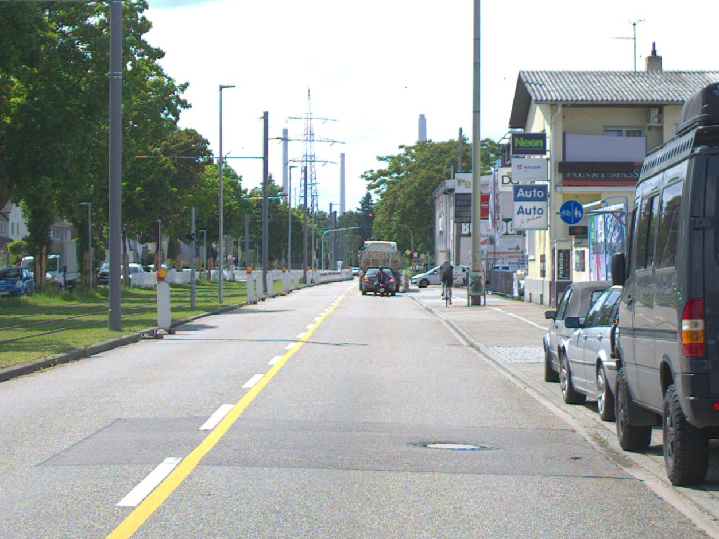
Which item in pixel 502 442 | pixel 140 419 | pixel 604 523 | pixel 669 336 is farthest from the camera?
pixel 140 419

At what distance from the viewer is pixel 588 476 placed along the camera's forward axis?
14424 millimetres

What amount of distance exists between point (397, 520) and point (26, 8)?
44.7 m

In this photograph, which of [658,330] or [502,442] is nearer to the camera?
[658,330]

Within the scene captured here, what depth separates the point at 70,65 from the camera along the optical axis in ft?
238

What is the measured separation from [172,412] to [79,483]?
643 cm

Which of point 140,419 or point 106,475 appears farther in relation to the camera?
point 140,419

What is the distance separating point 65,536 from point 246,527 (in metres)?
1.13

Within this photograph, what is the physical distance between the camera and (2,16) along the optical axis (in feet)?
181

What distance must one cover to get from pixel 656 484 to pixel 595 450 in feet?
8.59

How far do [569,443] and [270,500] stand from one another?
5.52 metres

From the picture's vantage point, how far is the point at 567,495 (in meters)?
13.2

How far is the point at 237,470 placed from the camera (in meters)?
14.1

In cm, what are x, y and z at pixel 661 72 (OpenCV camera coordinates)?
(1141, -739, 7423)

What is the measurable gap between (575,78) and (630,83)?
2.14 m

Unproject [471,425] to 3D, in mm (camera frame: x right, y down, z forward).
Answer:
(1082, 1490, 18958)

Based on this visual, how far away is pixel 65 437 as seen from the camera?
16806mm

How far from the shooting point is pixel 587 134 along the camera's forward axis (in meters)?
68.7

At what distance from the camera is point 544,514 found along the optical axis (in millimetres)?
12089

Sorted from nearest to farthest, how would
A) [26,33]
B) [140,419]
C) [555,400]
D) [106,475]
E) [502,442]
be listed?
[106,475]
[502,442]
[140,419]
[555,400]
[26,33]

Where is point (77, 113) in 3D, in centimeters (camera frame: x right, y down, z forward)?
(-1024, -563, 7155)

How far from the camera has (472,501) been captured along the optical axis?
41.6 feet

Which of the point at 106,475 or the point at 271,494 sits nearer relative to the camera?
the point at 271,494
